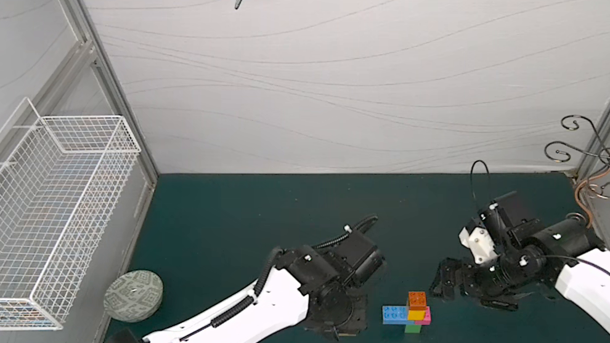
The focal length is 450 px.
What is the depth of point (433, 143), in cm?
120.8
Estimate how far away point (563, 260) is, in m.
0.533
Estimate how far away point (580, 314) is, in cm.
54.1
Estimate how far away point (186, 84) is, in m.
1.043
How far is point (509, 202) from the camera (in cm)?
63.1
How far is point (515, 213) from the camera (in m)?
0.625
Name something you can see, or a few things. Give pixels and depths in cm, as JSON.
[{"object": "blue lego brick", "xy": [389, 314], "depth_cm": 90.7}]
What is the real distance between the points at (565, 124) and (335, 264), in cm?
57.0
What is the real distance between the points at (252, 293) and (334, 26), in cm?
65.8
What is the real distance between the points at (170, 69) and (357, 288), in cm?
71.3
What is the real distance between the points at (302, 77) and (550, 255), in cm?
71.3
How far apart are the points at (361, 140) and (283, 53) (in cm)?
31.6
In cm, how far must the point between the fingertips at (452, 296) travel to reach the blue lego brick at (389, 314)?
16.1
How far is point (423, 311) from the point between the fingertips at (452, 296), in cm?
9.4
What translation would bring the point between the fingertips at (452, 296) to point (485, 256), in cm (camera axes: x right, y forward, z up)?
3.7, -7.0, 7.7
